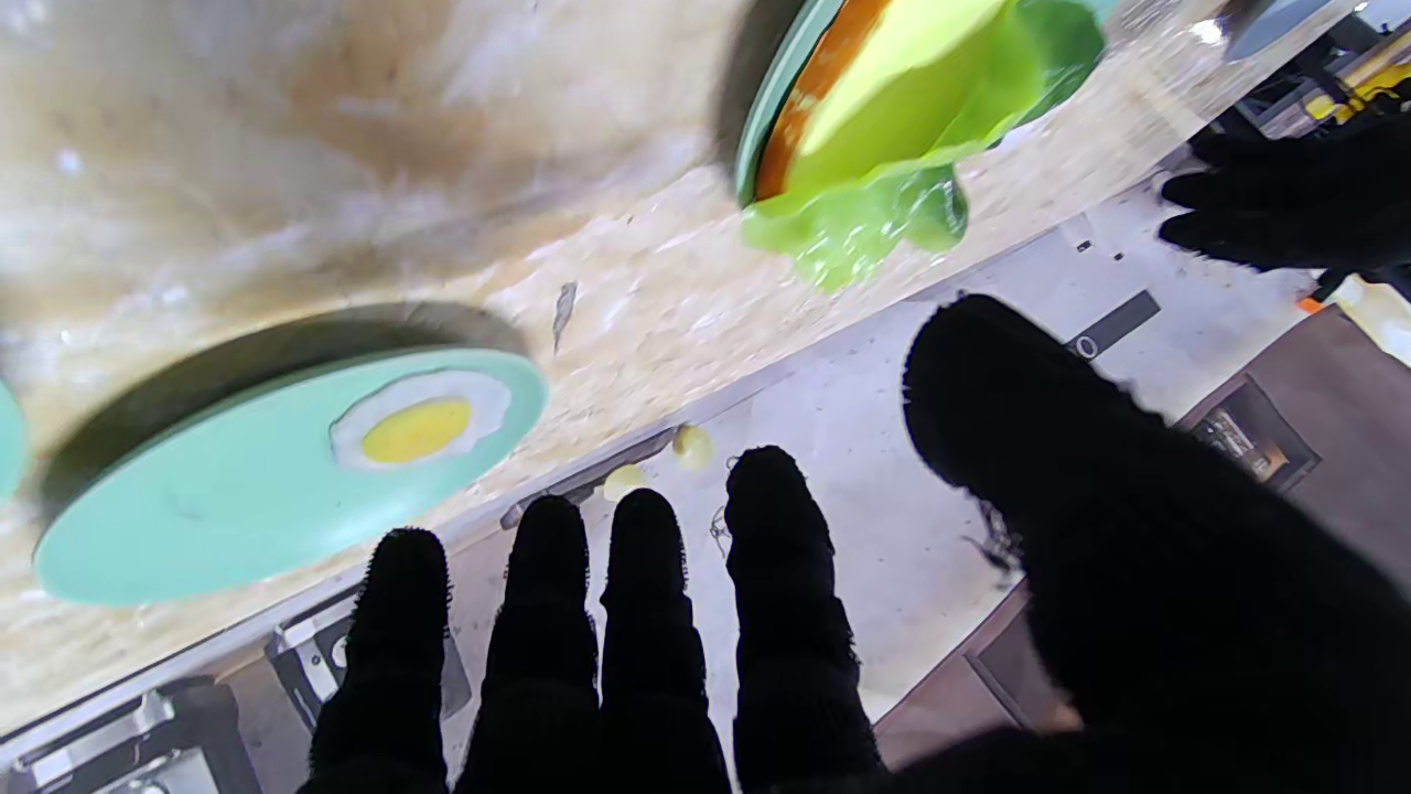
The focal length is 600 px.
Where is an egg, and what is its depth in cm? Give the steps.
Position in the image: (419, 422)
Opposite edges: (330, 437), (511, 399)
Size in the image = √((511 - 330)² + (437 - 399)²) = 185 px
Real size ≈ 7.2 cm
Depth = focal length · real size / size in the image = 600 · 7.2 / 185 = 23.4 cm
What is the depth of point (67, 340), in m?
0.14
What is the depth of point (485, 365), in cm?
23.0
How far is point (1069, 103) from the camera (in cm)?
38.0
